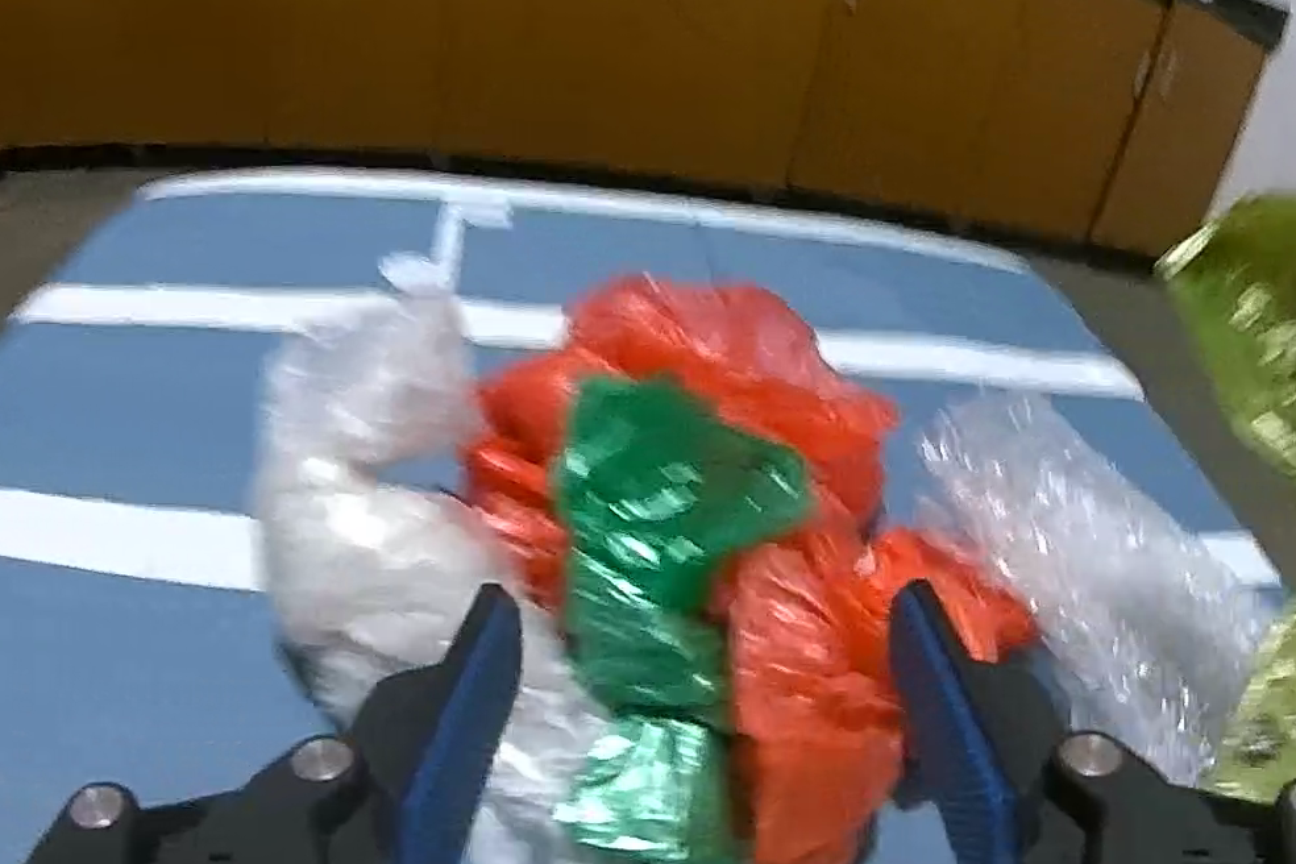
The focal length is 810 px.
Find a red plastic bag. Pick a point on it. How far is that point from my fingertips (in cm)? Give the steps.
Where the fingertips would meet: at (709, 617), depth ≈ 13.1 cm
Red plastic bag: at (739, 349), depth ≈ 24.9 cm
Forward = object depth − fingertip depth = 24.9 − 13.1 = 11.8 cm
Right of the fingertips ≈ 0.9 cm
Down from the fingertips ≈ -5.2 cm
Straight-line distance = √(forward² + right² + down²) = √(11.8² + 0.9² + (-5.2)²) = 12.9 cm
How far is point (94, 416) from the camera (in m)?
0.232
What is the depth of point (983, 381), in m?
0.365
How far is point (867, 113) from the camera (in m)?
1.618
